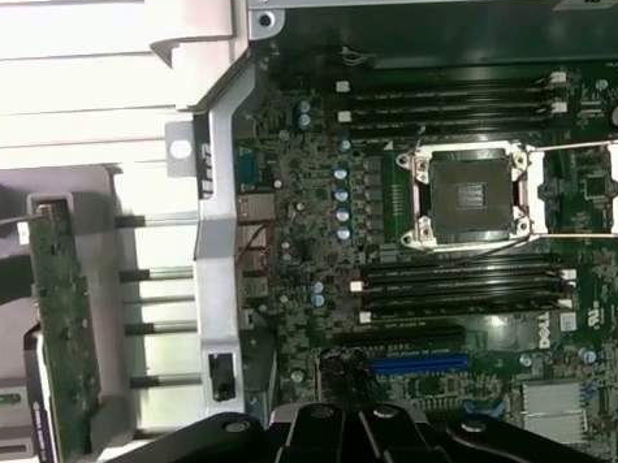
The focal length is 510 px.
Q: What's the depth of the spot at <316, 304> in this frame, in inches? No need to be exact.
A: about 14 inches
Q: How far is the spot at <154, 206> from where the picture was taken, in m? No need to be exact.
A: about 0.38 metres
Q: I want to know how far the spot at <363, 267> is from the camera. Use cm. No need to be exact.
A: about 36 centimetres
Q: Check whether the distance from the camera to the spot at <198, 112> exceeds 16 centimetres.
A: yes
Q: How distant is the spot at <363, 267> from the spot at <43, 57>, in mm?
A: about 276 millimetres
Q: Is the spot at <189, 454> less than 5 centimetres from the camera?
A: no
